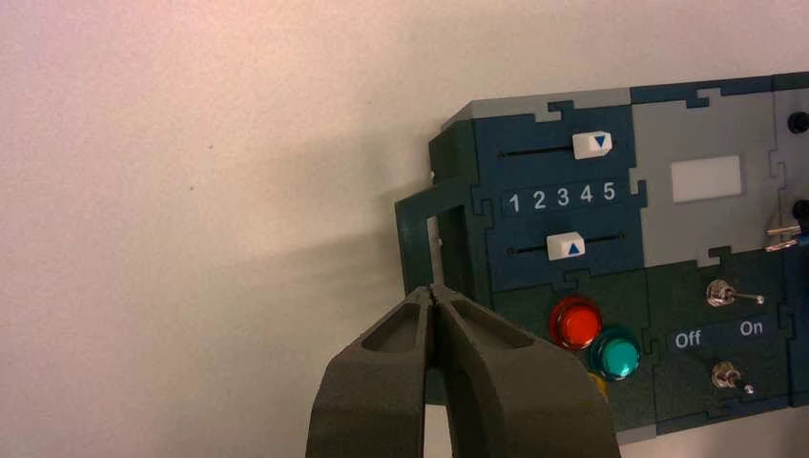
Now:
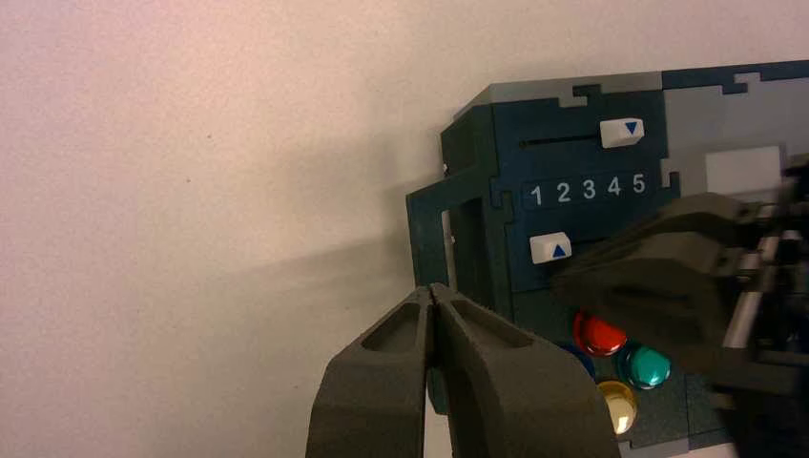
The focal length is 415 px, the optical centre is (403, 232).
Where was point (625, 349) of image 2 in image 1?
[596, 343]
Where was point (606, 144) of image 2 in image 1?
[577, 156]
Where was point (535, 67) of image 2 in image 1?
[518, 79]
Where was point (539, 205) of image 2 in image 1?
[517, 212]
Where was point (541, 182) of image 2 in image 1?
[518, 191]
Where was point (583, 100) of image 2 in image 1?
[557, 115]
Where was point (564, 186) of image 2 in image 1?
[540, 194]
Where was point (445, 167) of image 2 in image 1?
[433, 174]
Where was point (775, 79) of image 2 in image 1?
[735, 94]
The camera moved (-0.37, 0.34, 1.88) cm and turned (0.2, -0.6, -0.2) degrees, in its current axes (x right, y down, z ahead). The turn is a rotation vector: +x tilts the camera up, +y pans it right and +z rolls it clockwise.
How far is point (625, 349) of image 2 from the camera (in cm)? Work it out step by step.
Same point in image 1: (596, 343)
Lens distortion: small
Corrected for the turn = (596, 343) rotated by (-0.2, 0.6, 0.2) degrees = (601, 346)
Shift in x = 601 - 625 = -24 px
Pixels from centre = 601 - 403 = 198 px
Depth = (focal length * move right - pixels from centre * move ahead) / shift = (415 * (-0.37) - 198 * 1.88) / (-24) = (-153.55 - 372.24) / (-24) = -525.79 / (-24) = 21.9 cm
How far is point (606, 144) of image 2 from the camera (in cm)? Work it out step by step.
Same point in image 1: (577, 156)
Lens distortion: small
Corrected for the turn = (577, 156) rotated by (-0.2, 0.6, 0.2) degrees = (582, 158)
Shift in x = 582 - 606 = -24 px
Pixels from centre = 582 - 403 = 179 px
Depth = (focal length * move right - pixels from centre * move ahead) / shift = (415 * (-0.37) - 179 * 1.88) / (-24) = (-153.55 - 336.52) / (-24) = -490.07 / (-24) = 20.4 cm
